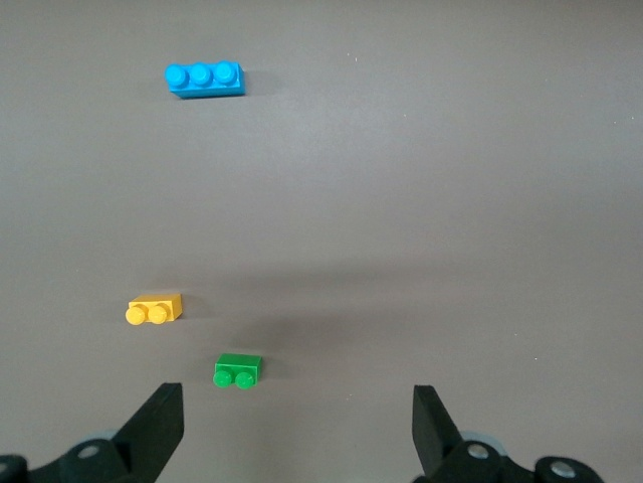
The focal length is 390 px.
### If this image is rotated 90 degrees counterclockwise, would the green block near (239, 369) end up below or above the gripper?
below

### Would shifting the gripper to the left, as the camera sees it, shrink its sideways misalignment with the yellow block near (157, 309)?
yes

